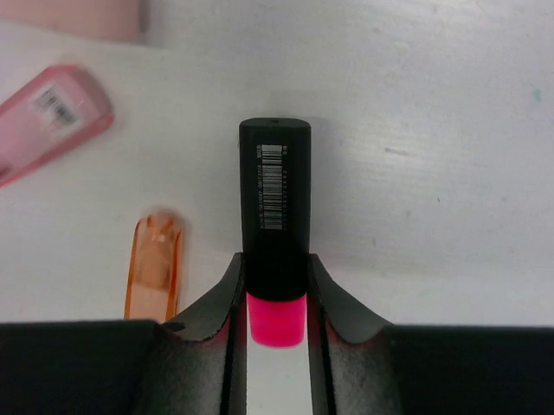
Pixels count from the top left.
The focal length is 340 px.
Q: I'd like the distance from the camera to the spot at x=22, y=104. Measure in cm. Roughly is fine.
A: 12 cm
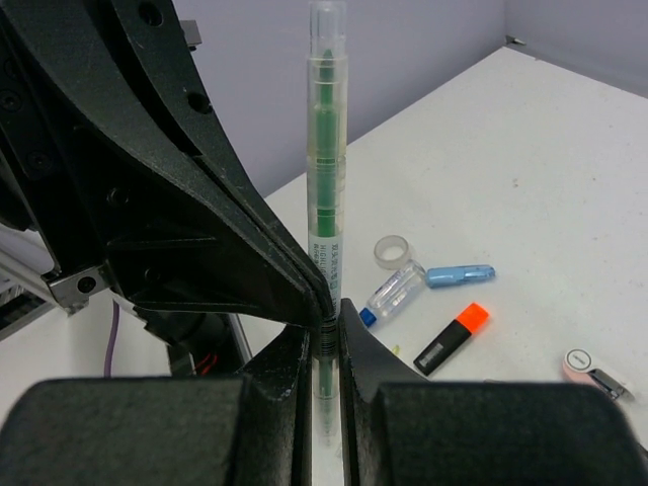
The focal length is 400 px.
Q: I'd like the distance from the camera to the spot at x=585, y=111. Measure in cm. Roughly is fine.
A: 61 cm
